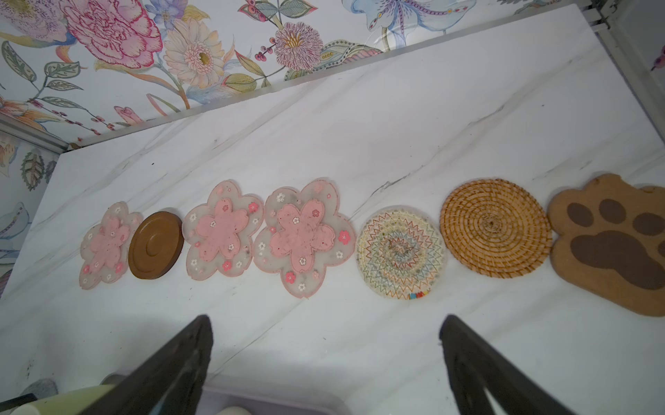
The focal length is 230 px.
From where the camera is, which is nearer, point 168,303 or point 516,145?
point 516,145

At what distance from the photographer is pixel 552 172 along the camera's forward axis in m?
0.27

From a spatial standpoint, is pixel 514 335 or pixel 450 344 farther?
pixel 514 335

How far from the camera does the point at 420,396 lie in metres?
0.24

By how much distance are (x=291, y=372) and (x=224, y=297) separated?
13.5cm

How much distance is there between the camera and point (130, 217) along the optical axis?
1.488 ft

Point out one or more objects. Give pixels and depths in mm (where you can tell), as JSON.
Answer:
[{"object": "straw-coloured woven round coaster", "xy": [496, 229], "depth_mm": 262}, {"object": "brown paw-shaped coaster", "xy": [612, 244]}]

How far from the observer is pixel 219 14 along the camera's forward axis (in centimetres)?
37.8

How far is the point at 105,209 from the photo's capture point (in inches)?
19.09

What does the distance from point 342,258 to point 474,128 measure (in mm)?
240

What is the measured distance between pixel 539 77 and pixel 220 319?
20.98 inches

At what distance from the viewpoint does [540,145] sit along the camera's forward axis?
280 mm

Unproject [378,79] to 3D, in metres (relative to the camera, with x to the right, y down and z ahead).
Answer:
(0.090, -0.182, 0.386)

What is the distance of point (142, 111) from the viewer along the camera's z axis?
552 mm

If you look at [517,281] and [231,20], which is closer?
[517,281]

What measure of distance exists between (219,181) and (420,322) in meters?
0.37

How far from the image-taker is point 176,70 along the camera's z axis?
1.514 ft

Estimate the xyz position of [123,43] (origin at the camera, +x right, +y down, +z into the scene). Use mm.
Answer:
(-357, -256, 413)
